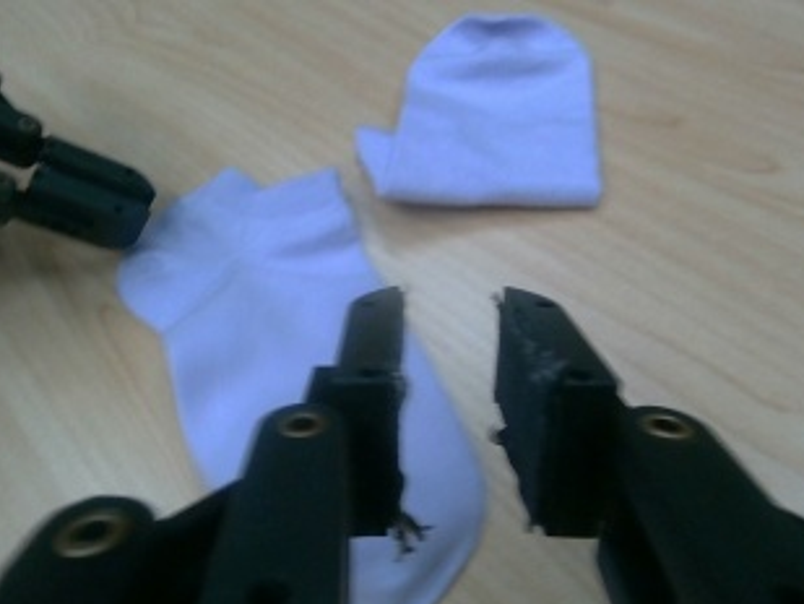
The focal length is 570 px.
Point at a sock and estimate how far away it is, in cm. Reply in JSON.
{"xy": [493, 141], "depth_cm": 23.9}
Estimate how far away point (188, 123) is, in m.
0.28
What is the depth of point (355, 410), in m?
0.08
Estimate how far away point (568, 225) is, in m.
0.22
